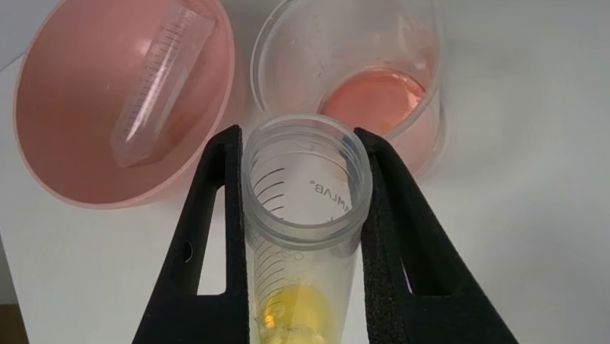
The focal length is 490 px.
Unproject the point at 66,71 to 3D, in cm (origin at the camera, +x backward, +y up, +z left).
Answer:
(-31.3, 6.8, 16.1)

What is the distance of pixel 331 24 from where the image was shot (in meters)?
0.240

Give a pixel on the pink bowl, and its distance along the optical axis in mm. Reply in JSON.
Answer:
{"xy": [70, 120], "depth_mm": 313}

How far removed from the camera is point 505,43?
295 mm

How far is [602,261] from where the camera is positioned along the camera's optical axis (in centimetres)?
26.3

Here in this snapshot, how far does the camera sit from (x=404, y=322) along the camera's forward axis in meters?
0.077

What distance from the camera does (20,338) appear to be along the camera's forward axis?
4.024 feet

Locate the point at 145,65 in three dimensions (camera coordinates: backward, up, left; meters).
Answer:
(-0.304, 0.069, 0.103)

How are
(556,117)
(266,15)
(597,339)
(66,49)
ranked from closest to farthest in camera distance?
(597,339) < (556,117) < (66,49) < (266,15)

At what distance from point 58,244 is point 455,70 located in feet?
0.995

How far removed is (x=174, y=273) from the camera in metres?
0.084

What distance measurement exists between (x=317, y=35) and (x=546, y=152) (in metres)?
0.142

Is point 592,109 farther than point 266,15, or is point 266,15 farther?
point 266,15

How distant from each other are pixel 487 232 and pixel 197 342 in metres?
0.238

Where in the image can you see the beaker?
[359, 57]

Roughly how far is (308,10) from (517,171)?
148mm

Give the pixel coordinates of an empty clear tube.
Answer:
(161, 82)

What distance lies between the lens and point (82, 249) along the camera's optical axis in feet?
1.140

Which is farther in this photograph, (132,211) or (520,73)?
(132,211)

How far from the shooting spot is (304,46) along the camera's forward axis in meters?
0.247
